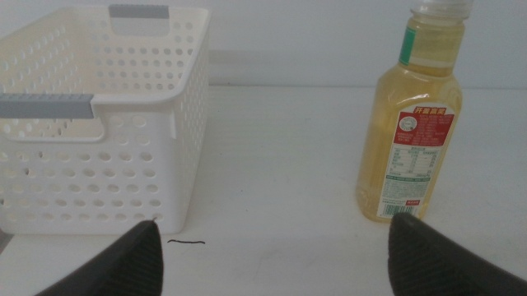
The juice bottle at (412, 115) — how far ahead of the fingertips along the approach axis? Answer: About 16.1 centimetres
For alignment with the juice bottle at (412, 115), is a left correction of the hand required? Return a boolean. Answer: False
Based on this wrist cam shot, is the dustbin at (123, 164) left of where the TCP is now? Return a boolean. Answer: True
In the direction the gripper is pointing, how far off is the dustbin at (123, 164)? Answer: About 15.4 centimetres
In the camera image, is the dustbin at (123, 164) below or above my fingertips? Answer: Above
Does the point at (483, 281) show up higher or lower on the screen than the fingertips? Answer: Lower
